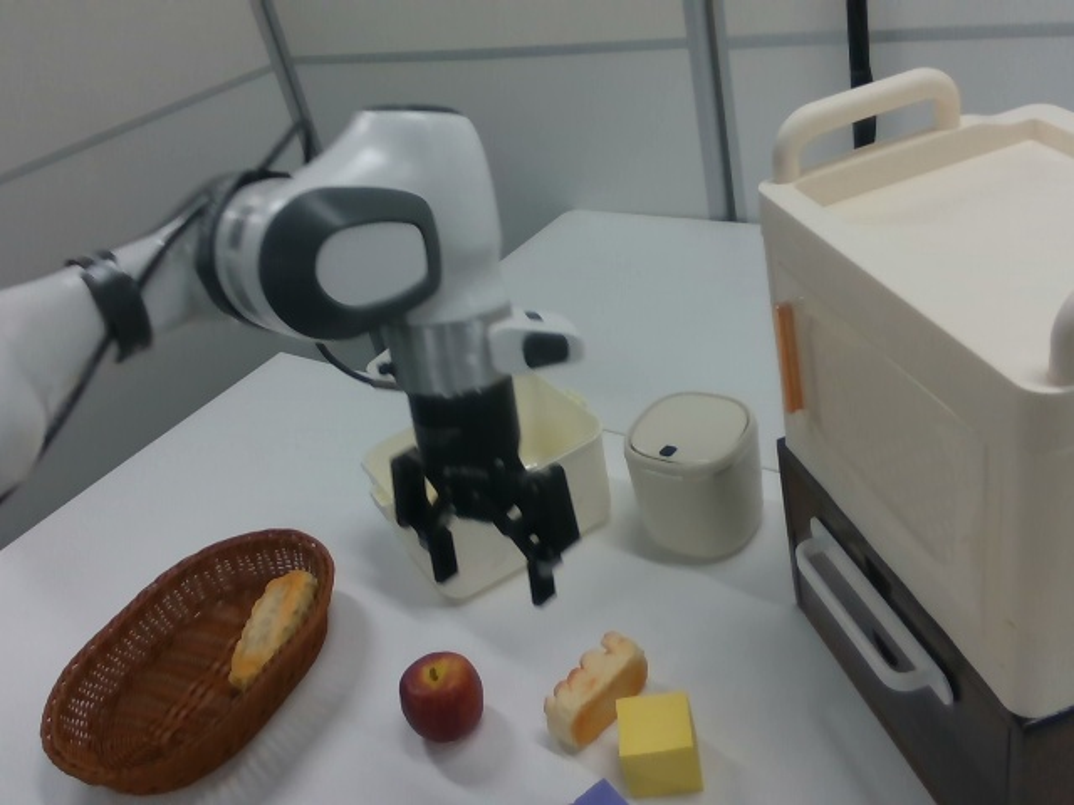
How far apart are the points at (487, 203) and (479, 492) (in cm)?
19.7
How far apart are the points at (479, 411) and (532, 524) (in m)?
0.10
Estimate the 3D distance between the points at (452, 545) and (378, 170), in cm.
30.8
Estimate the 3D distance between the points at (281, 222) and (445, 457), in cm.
19.8
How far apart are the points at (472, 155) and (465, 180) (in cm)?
1.7
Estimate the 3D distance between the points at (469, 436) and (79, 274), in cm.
25.8
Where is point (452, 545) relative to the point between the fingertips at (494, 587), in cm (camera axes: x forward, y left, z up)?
2.4, 3.3, 2.8
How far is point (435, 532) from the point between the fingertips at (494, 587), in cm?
6.1
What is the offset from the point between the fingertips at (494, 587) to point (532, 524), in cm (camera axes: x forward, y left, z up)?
-3.6, -2.9, 5.2
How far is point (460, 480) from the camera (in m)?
0.72
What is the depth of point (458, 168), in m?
0.62
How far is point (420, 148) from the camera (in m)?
0.61
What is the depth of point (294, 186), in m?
0.58
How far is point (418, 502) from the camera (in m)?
0.79
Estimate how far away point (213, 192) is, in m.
0.66
